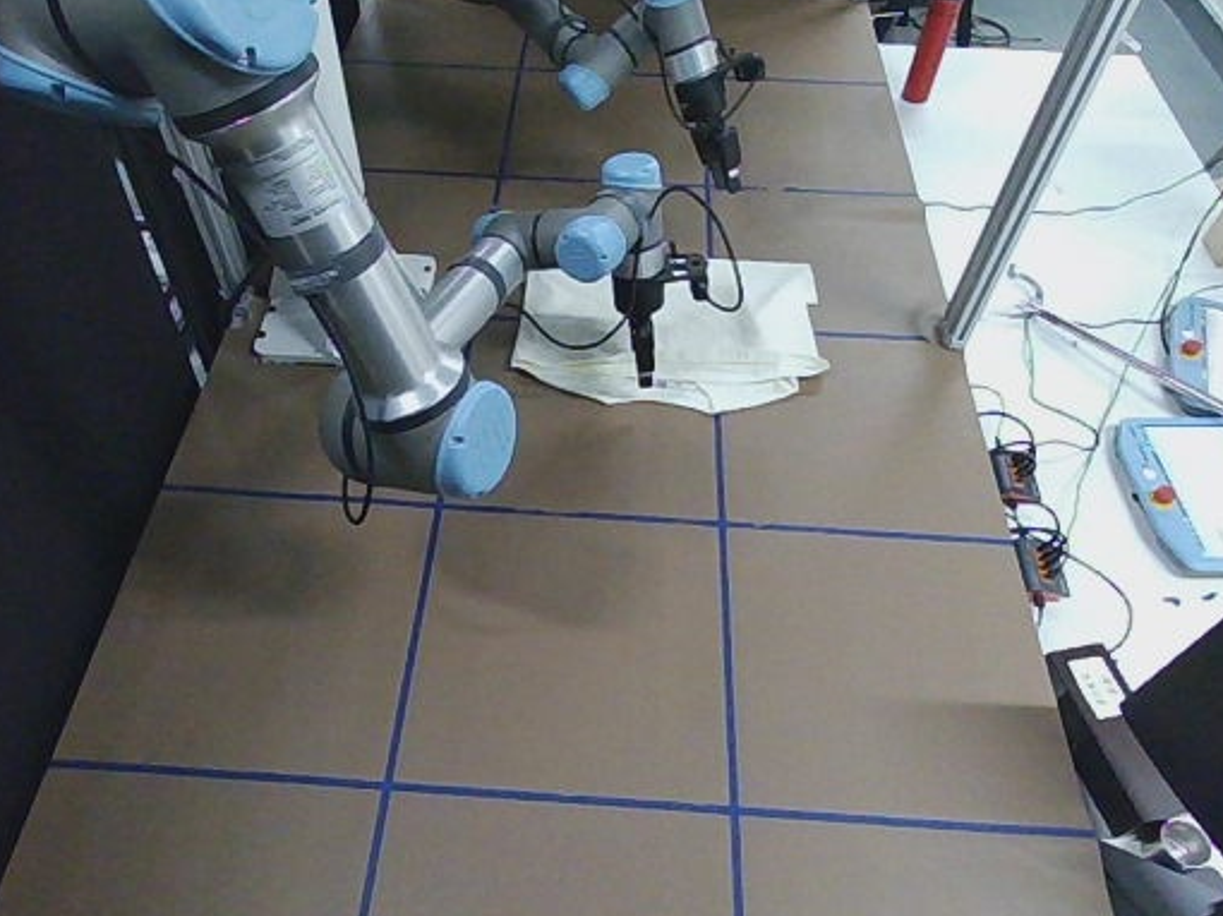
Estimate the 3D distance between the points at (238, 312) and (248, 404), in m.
0.204
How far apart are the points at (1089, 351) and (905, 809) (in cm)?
102.3
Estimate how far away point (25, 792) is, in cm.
104.8
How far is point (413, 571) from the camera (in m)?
1.188
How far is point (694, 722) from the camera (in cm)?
106.4
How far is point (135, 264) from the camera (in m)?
1.228
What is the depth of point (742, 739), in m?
1.053
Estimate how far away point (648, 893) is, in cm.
95.1
